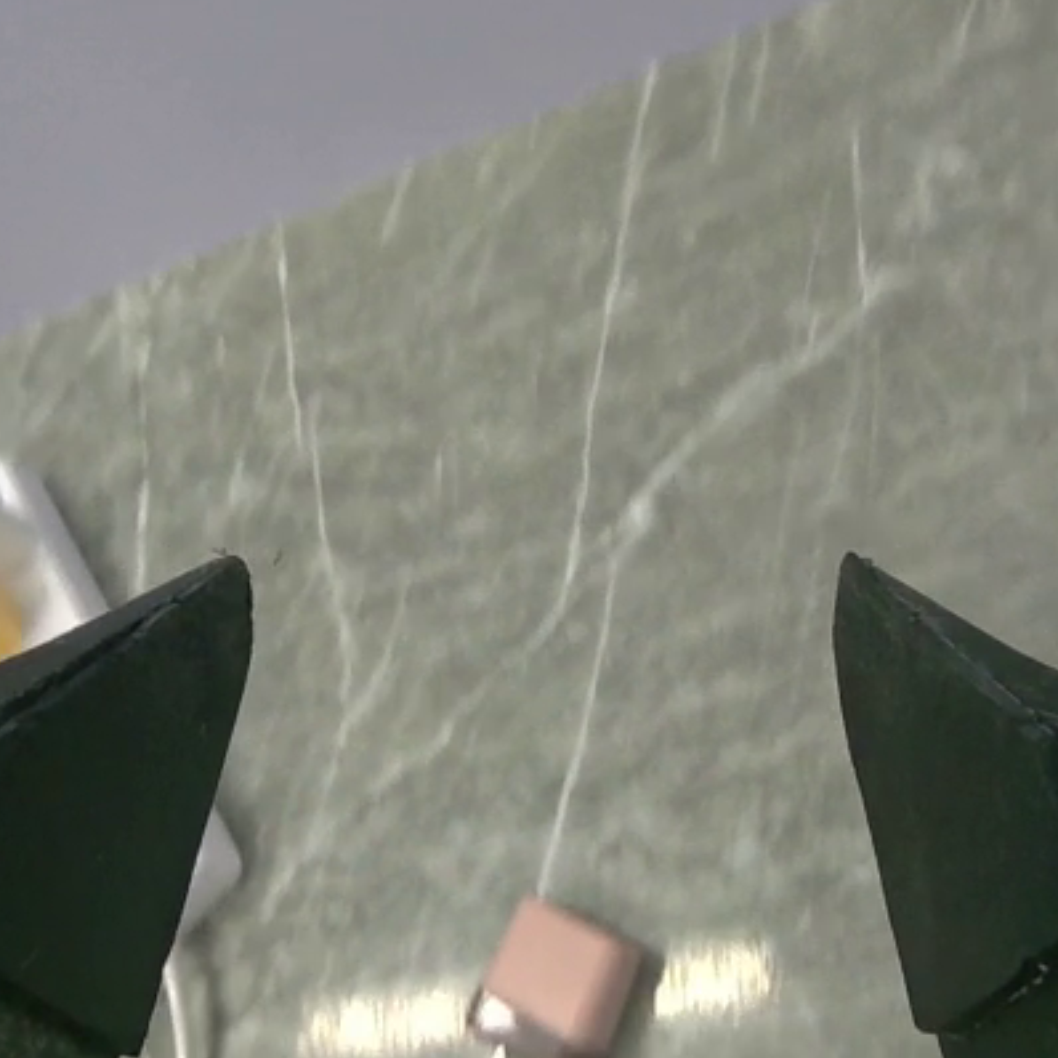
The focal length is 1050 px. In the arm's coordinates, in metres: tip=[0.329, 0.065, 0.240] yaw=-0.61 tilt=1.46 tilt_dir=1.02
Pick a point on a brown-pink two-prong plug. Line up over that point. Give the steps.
Brown-pink two-prong plug: pixel (548, 1006)
Going straight down, the gripper lands at: (866, 882)
Error right in the picture ≈ -0.095 m
Error up in the picture ≈ -0.035 m
Picture right, in the arm's axes = (cos(yaw), sin(yaw)) = (cos(-0.61), sin(-0.61)) = (0.820, -0.573)
Picture up, in the arm's axes = (-sin(yaw), cos(yaw)) = (0.573, 0.820)
Move = error right · picture right + error up · picture up = -0.095 · (0.820, -0.573) + (-0.035) · (0.573, 0.820) = (-0.098, 0.026) m
New position = tip + move = (0.329, 0.065) + (-0.098, 0.026) = (0.231, 0.091) m
Distance to move = √((-0.098)² + 0.026²) = 0.101 m
Lined up already (within 0.02 m)? 0.101 ≥ 0.02, so no
